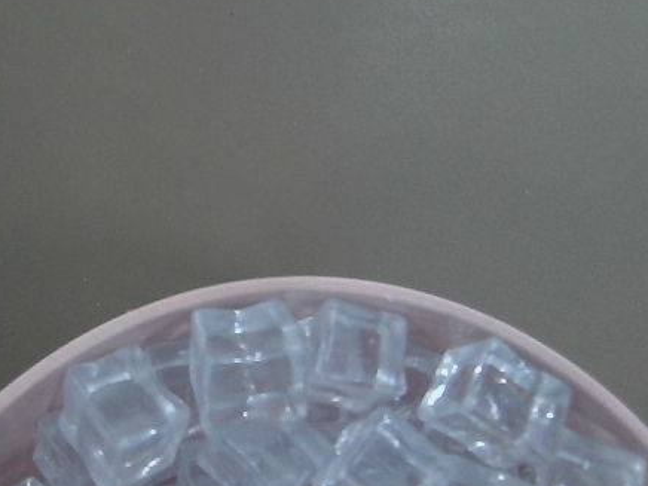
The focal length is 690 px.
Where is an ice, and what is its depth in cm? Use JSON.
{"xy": [488, 399], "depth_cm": 16.0}
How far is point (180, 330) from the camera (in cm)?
15.8
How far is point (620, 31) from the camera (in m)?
0.29
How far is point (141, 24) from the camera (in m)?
0.28
